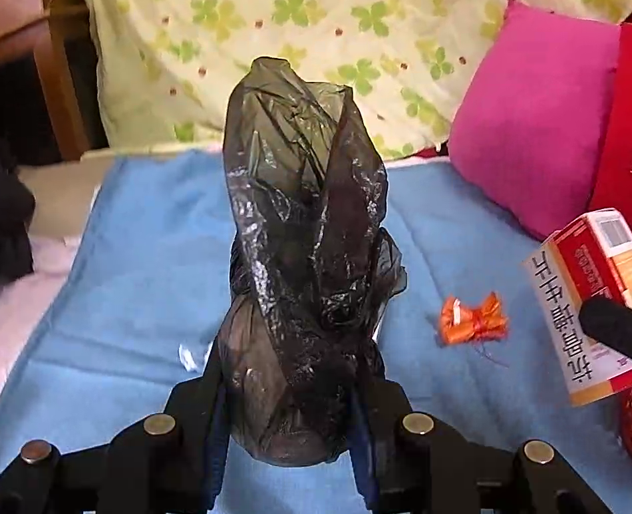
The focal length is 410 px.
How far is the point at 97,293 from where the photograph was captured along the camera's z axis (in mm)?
519

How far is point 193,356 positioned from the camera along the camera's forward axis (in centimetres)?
41.3

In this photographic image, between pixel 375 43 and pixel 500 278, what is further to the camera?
pixel 375 43

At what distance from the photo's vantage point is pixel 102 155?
80.6 cm

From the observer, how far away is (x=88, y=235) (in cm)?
60.6

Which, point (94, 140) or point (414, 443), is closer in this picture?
point (414, 443)

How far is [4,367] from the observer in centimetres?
40.2

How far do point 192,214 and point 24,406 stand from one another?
40.3 centimetres

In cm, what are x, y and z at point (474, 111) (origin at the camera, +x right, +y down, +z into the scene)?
(28.0, -25.0, 64.5)

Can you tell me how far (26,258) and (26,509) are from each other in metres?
0.71

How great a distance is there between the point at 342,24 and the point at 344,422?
39.34 inches

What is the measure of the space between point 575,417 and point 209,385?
14.29 inches

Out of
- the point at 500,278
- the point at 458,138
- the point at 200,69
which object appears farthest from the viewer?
the point at 200,69

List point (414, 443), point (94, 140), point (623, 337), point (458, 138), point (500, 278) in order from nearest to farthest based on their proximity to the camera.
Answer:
point (414, 443), point (623, 337), point (500, 278), point (458, 138), point (94, 140)

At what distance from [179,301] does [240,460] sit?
242mm

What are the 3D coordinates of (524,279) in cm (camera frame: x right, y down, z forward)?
(26.3, 3.0, 46.7)

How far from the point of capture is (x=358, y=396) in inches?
3.61

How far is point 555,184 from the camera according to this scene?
1.618ft

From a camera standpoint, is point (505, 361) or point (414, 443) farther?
point (505, 361)

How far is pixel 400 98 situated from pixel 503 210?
42.3cm

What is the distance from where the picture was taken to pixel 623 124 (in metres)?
0.35

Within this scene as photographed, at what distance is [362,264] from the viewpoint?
96 millimetres

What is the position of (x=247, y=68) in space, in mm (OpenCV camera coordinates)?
(-157, -443, 882)
